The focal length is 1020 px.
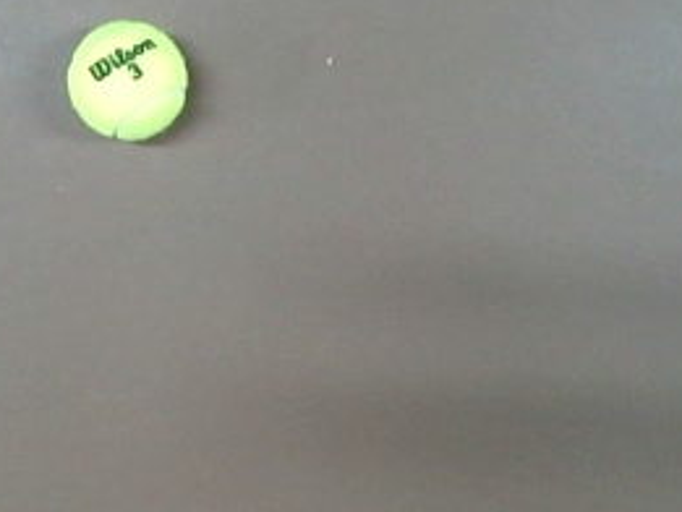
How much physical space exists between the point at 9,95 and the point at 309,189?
19.5cm

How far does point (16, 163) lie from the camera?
611 mm

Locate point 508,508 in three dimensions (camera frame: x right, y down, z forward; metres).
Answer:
(0.107, 0.165, 0.680)

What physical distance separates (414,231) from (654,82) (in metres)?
0.18

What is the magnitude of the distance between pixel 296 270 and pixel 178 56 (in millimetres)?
155

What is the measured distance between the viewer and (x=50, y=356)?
629mm

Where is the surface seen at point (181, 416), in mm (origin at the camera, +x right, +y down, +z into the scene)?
(-104, 103, 645)

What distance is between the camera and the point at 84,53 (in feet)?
1.84

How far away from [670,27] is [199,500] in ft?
1.38

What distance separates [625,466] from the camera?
68.7 centimetres

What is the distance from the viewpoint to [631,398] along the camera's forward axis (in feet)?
2.23

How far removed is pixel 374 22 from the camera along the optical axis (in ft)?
2.07

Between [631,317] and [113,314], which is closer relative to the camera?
[113,314]

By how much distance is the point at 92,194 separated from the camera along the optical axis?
0.62m

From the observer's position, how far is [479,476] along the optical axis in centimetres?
67.5

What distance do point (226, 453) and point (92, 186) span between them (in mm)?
191

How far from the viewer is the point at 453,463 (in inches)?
26.44

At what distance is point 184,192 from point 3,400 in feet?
0.58

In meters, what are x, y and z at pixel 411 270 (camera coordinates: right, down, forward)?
(0.043, 0.009, 0.652)
